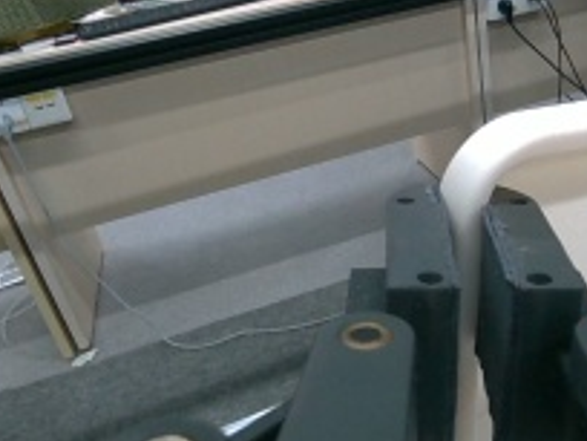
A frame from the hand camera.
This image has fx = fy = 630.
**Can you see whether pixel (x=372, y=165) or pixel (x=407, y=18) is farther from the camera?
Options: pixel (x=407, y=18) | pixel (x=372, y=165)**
pixel (x=372, y=165)

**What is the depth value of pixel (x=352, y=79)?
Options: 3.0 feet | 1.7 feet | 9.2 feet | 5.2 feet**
5.2 feet

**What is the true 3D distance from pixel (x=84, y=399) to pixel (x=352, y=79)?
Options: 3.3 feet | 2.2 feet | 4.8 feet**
3.3 feet

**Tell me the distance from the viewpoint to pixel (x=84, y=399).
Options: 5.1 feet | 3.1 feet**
5.1 feet

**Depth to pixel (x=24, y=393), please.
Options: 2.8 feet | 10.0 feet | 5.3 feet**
5.3 feet

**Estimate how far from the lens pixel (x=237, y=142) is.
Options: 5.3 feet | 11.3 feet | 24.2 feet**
5.3 feet

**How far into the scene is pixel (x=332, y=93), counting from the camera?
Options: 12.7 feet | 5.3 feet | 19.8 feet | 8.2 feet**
5.3 feet

